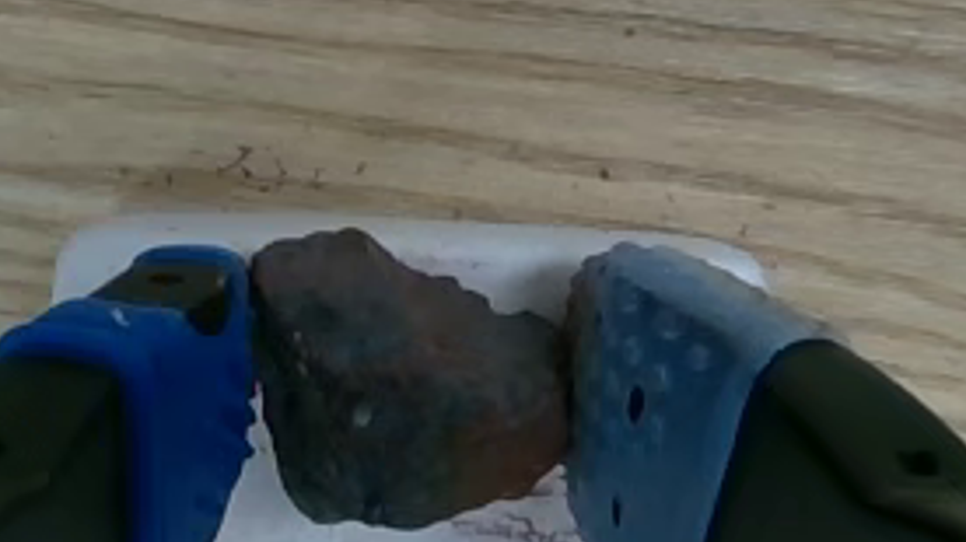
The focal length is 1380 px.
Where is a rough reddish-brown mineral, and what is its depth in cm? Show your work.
Location: (418, 403)
Endpoints: (260, 379), (565, 379)
Size in the image = 565 - 260 = 305 px
Real size ≈ 2.9 cm
Distance from the camera = focal length * real size / size in the image = 1380 * 2.9 / 305 = 13.1 cm
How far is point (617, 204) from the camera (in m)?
0.121
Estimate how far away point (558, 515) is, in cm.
11.9
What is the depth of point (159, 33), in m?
0.120
